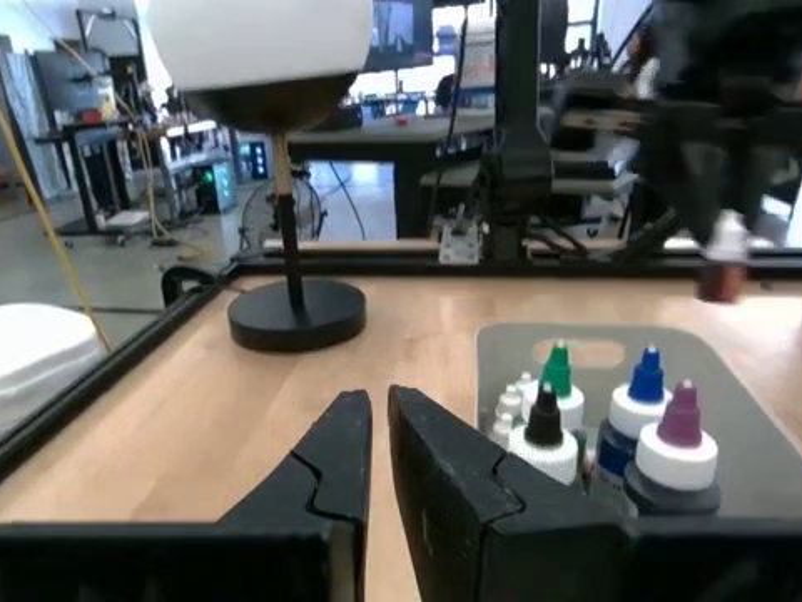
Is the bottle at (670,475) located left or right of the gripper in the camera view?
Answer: Right
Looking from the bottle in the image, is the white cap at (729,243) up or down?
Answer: Up
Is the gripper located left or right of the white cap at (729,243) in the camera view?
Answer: Left
